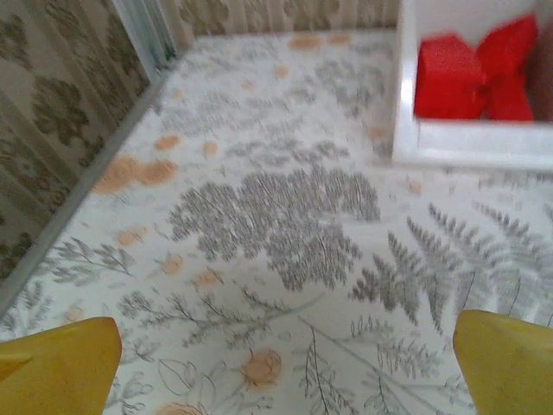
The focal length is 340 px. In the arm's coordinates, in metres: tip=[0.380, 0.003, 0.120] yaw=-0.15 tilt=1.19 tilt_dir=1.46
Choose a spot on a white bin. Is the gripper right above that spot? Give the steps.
White bin: pixel (423, 142)
Where the gripper would land: (306, 409)
Error right in the image: about 0.087 m
Error up in the image: about 0.141 m
Image right, in the arm's axes = (cos(yaw), sin(yaw)) = (cos(-0.15), sin(-0.15)) = (0.989, -0.149)
Image up, in the arm's axes = (-sin(yaw), cos(yaw)) = (0.149, 0.989)
Move = error right * image right + error up * image up = 0.087 * (0.989, -0.149) + 0.141 * (0.149, 0.989) = (0.107, 0.126) m
New position = tip + move = (0.380, 0.003) + (0.107, 0.126) = (0.487, 0.129) m
Distance to move = sqrt(0.107^2 + 0.126^2) = 0.165 m
Lined up (within 0.02 m)? 0.165 >= 0.02, so no
